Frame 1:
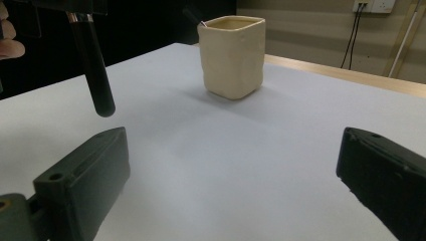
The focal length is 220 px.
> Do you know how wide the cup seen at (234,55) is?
Probably around 96 millimetres.
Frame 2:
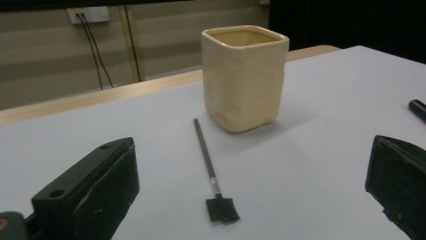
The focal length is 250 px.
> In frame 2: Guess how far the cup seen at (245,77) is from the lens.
That's 258 millimetres.
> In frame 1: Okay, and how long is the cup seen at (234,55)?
close to 136 millimetres
